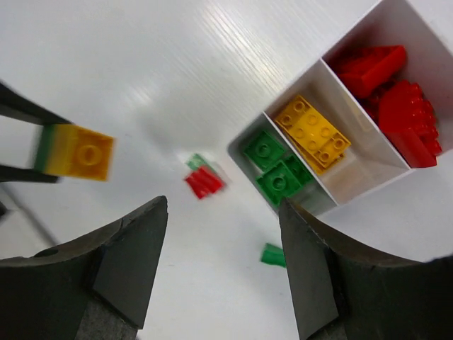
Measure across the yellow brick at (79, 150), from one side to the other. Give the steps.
Physical span ≈ 3.1 cm
Opposite edges: (75, 176), (84, 128)
Span in the image = √((84 - 75)² + (176 - 128)²) = 49 px
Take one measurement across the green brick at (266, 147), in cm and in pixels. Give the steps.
Physical span ≈ 3.1 cm
Opposite edges: (253, 162), (275, 139)
Span in the image = √((275 - 253)² + (162 - 139)²) = 32 px
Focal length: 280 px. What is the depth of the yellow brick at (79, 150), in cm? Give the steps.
Distance = focal length · physical span / span in the image = 280 · 3.1 / 49 = 17.7 cm
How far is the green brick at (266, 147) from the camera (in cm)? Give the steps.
Distance = focal length · physical span / span in the image = 280 · 3.1 / 32 = 27.1 cm
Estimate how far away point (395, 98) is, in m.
0.187
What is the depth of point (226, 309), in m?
0.339
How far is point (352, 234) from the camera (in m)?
0.298
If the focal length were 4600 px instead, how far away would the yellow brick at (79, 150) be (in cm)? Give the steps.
Distance = focal length · physical span / span in the image = 4600 · 3.1 / 49 = 291.0 cm
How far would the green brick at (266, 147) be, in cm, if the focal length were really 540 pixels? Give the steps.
Distance = focal length · physical span / span in the image = 540 · 3.1 / 32 = 52.3 cm
